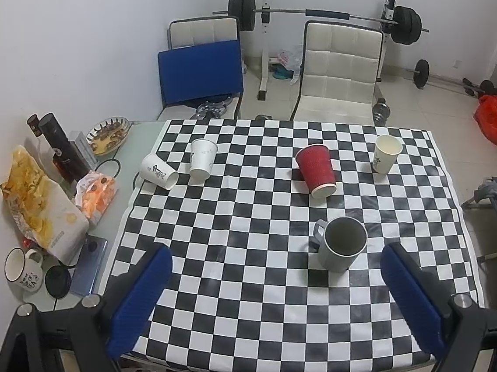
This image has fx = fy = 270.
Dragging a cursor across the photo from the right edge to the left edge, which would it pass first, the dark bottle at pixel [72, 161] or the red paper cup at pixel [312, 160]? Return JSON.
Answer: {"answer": "the red paper cup"}
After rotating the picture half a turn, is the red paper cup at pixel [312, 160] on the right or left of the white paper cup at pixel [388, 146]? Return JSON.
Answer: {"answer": "right"}
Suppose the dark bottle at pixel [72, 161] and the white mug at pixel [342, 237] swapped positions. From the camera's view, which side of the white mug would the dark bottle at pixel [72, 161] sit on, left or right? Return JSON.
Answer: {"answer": "right"}
